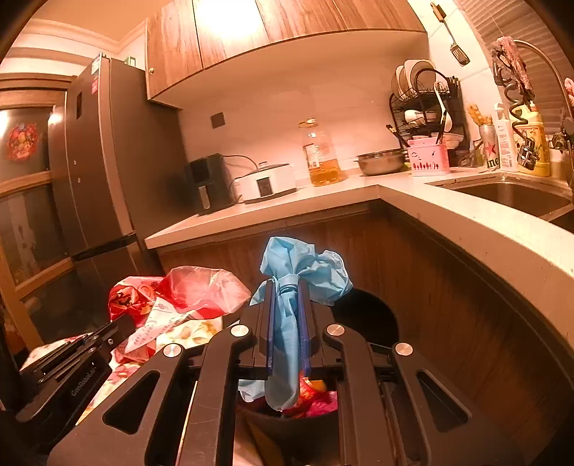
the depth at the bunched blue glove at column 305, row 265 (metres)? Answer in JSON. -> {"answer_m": 0.13}
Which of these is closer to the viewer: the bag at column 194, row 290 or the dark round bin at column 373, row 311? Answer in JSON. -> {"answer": "bag"}
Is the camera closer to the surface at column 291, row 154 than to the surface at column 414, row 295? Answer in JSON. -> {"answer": false}
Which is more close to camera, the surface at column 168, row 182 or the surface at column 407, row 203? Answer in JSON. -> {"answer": "surface at column 407, row 203"}
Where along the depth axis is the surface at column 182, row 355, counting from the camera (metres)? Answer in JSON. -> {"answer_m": 0.06}
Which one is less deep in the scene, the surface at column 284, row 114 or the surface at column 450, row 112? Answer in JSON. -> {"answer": "surface at column 450, row 112"}
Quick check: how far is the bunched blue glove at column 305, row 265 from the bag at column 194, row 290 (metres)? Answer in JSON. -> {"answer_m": 0.10}
